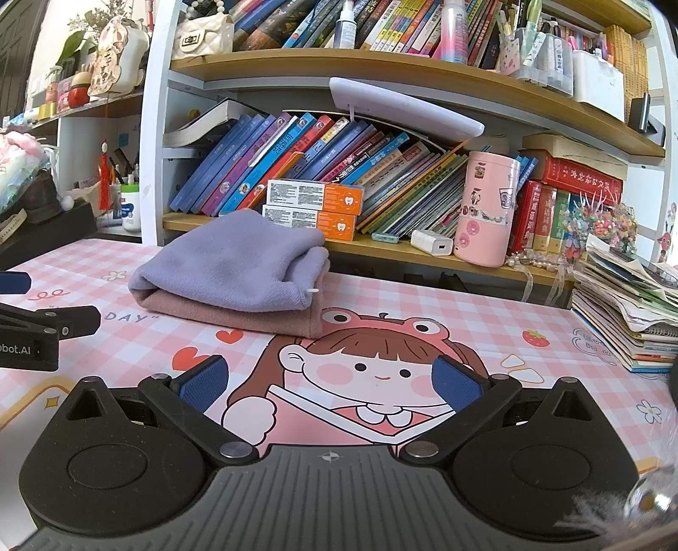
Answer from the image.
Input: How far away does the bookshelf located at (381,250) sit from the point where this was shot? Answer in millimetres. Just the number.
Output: 467
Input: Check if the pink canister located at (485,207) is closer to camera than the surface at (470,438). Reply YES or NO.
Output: NO
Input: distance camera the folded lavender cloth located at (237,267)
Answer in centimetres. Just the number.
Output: 31
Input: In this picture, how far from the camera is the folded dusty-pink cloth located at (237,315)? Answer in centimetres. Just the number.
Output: 28
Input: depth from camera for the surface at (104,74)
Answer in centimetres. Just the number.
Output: 40
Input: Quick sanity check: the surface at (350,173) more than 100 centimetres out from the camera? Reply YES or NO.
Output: NO
